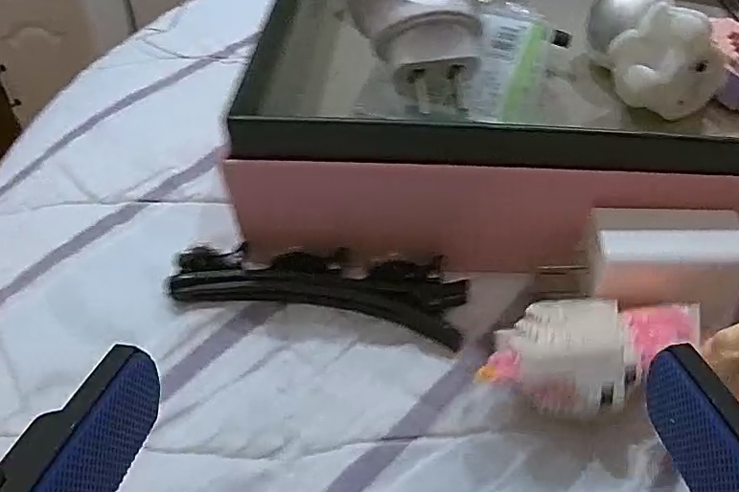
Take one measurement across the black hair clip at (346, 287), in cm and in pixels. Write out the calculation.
Real span ≈ 8.9 cm
Edge pixels: (177, 258), (456, 306)
Span in the image = √((456 - 177)² + (306 - 258)²) = 283 px
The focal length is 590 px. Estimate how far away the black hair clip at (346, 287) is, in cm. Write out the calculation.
Depth = focal length · real span / span in the image = 590 · 8.9 / 283 = 18.6 cm
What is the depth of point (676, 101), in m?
0.229
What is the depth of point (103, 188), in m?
0.213
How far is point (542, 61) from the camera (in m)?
0.217
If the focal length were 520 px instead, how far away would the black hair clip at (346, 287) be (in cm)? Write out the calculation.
Depth = focal length · real span / span in the image = 520 · 8.9 / 283 = 16.4 cm
